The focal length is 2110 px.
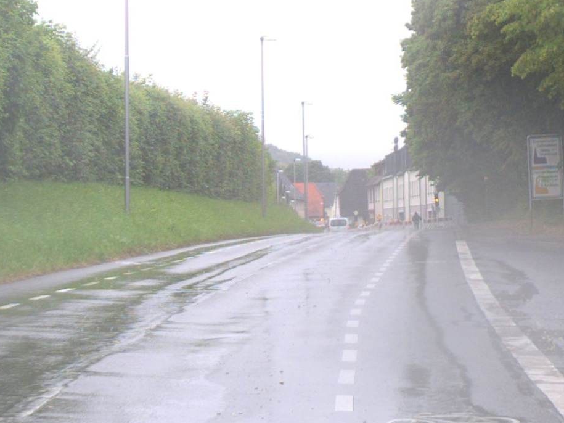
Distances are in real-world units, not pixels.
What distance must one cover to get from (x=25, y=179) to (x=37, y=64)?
139 inches

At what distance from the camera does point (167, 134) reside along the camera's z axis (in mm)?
69409

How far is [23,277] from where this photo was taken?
1239 inches

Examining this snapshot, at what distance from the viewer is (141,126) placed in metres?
62.6

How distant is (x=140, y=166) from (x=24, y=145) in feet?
63.4

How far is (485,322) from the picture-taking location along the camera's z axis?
22.0 metres

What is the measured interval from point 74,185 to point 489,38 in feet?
37.9

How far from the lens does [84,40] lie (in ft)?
171

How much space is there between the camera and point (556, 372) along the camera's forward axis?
16.7 meters

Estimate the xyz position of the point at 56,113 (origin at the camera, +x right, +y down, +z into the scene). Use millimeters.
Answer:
(-5104, -2218, 47723)

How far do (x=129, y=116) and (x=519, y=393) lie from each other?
4605 centimetres

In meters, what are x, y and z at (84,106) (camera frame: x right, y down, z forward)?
(-4.72, -2.48, 50.33)

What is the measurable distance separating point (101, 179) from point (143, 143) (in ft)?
23.7

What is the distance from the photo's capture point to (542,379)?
16.3m

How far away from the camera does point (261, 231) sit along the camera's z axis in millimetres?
69071

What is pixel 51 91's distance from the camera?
43545 millimetres

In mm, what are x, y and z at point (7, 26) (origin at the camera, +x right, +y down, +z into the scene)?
(-5547, -3701, 42483)
